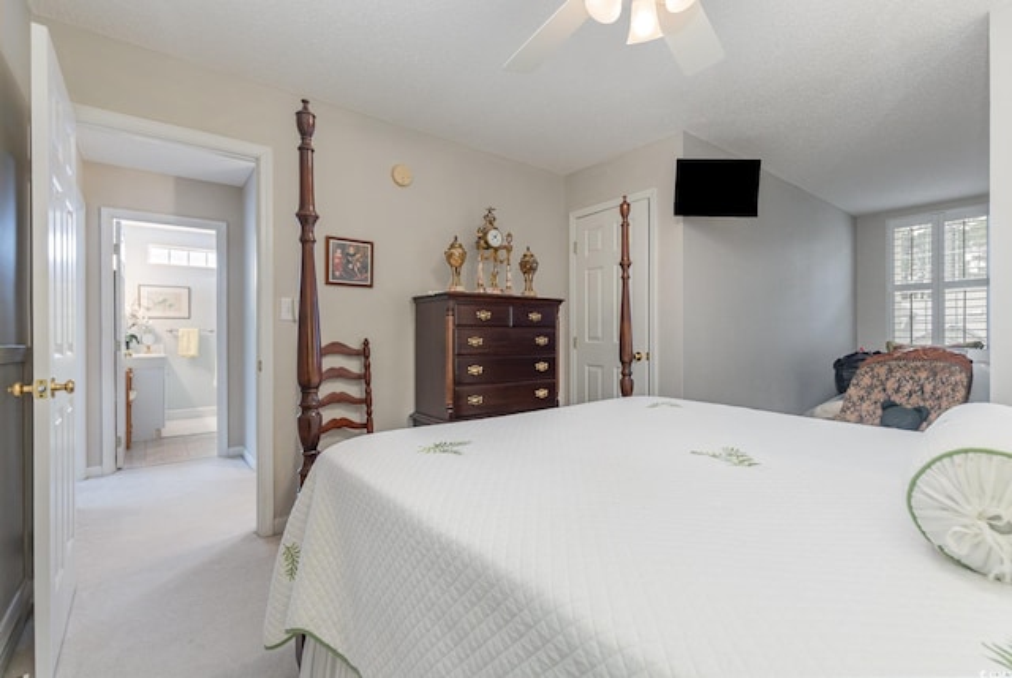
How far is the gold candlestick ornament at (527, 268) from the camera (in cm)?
350.0
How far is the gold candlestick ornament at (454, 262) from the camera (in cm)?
311.3
